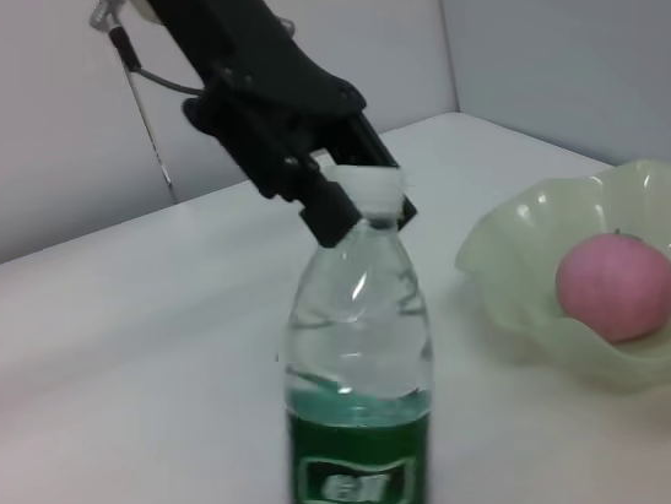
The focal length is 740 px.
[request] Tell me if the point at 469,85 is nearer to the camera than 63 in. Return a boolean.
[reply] true
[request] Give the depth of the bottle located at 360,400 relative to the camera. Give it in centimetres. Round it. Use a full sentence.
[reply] From where the picture was taken, the bottle located at 360,400 is about 28 cm away.
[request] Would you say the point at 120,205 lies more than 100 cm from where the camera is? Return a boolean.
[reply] false
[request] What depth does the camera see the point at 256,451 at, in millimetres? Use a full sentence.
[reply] Looking through the camera, the point at 256,451 is about 423 mm away.
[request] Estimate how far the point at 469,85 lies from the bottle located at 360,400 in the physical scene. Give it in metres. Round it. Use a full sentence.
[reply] The point at 469,85 lies at a distance from the bottle located at 360,400 of about 0.65 m.
